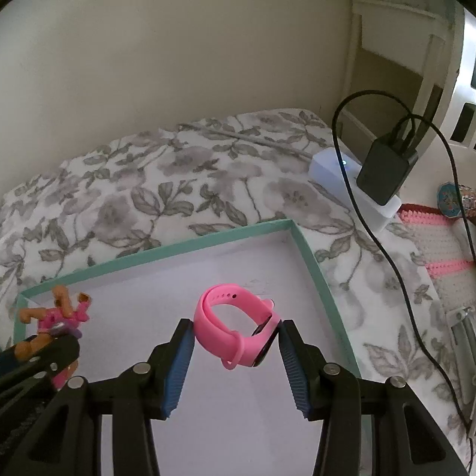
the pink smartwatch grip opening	40 millimeters
